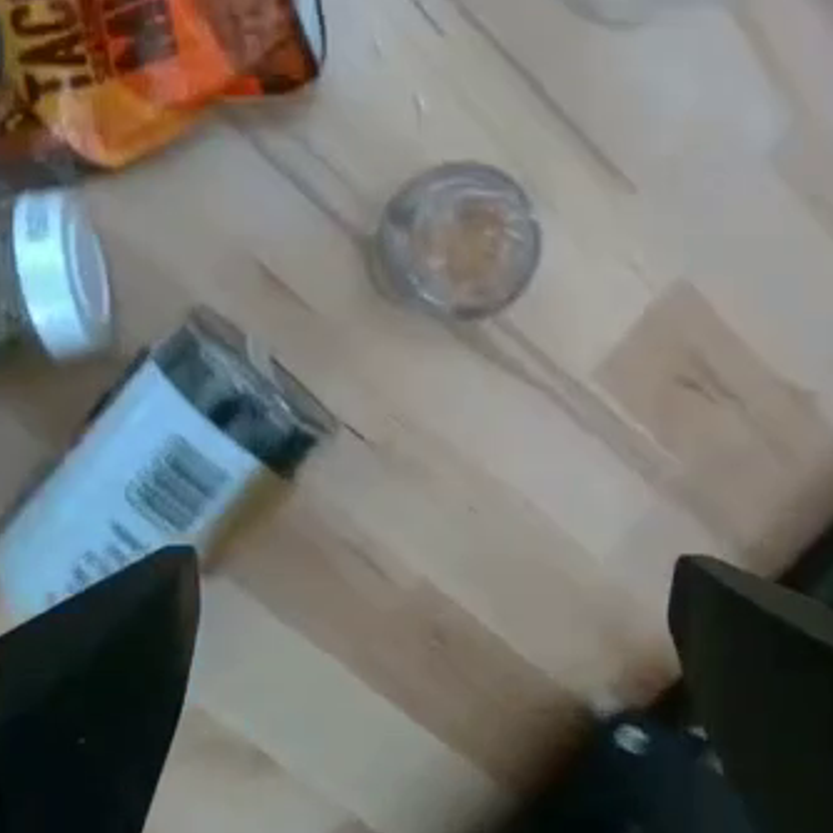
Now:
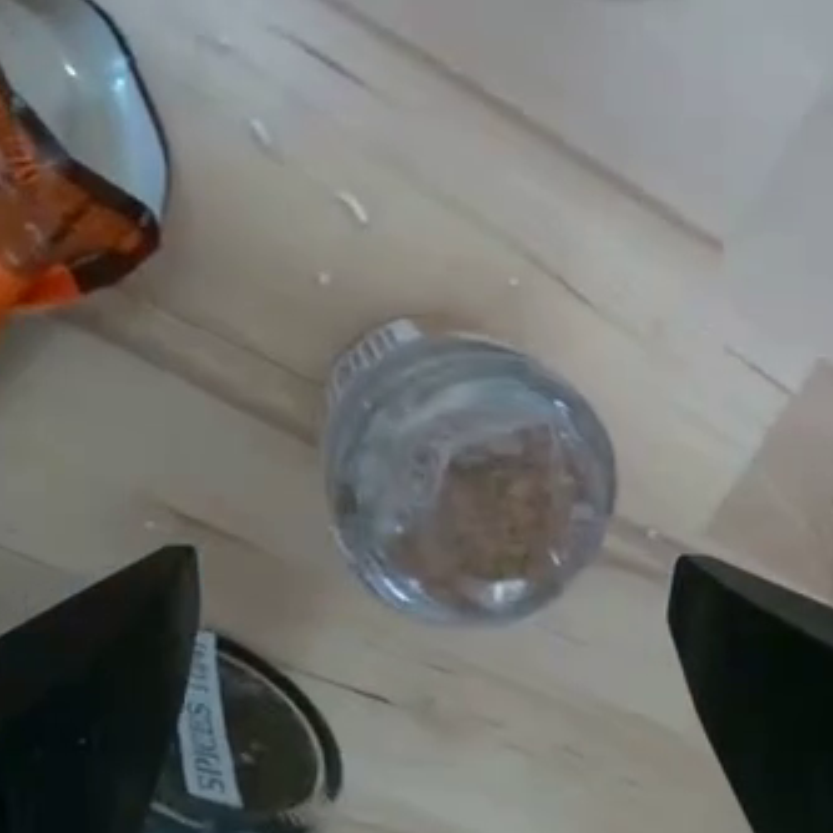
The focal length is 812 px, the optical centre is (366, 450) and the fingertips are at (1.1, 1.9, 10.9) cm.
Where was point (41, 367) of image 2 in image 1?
[208, 154]
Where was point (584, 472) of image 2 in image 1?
[524, 237]
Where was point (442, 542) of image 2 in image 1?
[443, 249]
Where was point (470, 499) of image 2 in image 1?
[462, 232]
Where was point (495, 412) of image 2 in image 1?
[484, 187]
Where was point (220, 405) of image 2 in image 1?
[312, 206]
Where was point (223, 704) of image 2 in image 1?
[274, 376]
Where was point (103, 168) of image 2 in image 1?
[300, 25]
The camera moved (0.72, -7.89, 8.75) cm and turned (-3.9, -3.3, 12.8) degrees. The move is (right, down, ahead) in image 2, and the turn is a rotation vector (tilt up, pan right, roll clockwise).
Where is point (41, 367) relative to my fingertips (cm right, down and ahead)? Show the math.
In image 1: (208, 154)
Lens distortion: small
Without the rotation = (208, 154) rotated by (3.9, 3.3, -12.8) degrees = (184, 132)
Shift in y = 132 - 367 = -235 px
Pixels from centre = 132 - 450 = -318 px
Depth = (focal length * move down - pixels from centre * move ahead) / shift = (812 * (-7.89) - (-318) * 8.75) / (-235) = (-6406.68 - (-2782.5)) / (-235) = -3624.18 / (-235) = 15.4 cm
Right of the camera = (x - centre x) * depth / focal length = (41 - 366) * 15.4 / 812 = -6.2 cm
Down from the camera = (y - centre y) * depth / focal length = (367 - 450) * 15.4 / 812 = -1.6 cm
Offset = (right, down, depth) - fingertips = (-6.2, -1.6, 15.4) - (1.1, 1.9, 10.9) = (-7.3, -3.5, 4.5) cm
Would closing now pinch that exact spot? no
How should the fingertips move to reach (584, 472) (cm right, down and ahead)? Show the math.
In image 1: (524, 237)
Lens distortion: small
Without the rotation = (524, 237) rotated by (3.9, 3.3, -12.8) degrees = (517, 138)
Shift in y = 138 - 472 = -334 px
Pixels from centre = 138 - 450 = -312 px
Depth = (focal length * move down - pixels from centre * move ahead) / shift = (812 * (-7.89) - (-312) * 8.75) / (-334) = (-6406.68 - (-2730)) / (-334) = -3676.68 / (-334) = 11.0 cm
Right of the camera = (x - centre x) * depth / focal length = (584 - 366) * 11.0 / 812 = 3.0 cm
Down from the camera = (y - centre y) * depth / focal length = (472 - 450) * 11.0 / 812 = 0.3 cm
Offset = (right, down, depth) - fingertips = (3.0, 0.3, 11.0) - (1.1, 1.9, 10.9) = (1.9, -1.6, 0.1) cm
Would closing now pinch that exact spot? maybe
